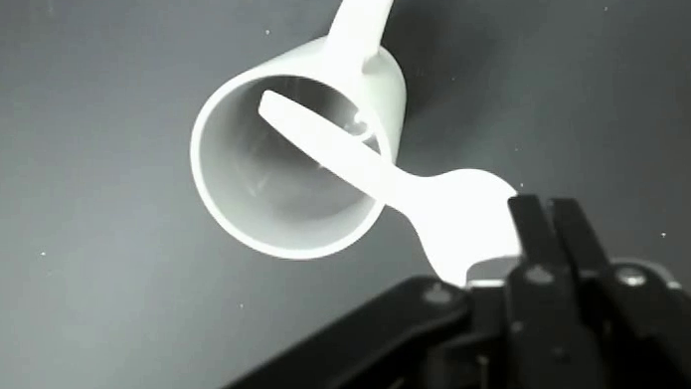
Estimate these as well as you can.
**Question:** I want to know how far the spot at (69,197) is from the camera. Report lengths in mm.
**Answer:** 486 millimetres

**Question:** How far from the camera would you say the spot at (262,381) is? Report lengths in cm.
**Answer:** 10.2 centimetres

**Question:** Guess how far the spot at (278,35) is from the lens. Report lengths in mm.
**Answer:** 419 millimetres

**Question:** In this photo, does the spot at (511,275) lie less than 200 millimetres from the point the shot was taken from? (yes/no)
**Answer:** yes

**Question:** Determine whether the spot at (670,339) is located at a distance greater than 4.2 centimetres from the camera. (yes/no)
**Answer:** yes

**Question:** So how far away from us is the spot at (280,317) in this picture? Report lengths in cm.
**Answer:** 49.2 centimetres

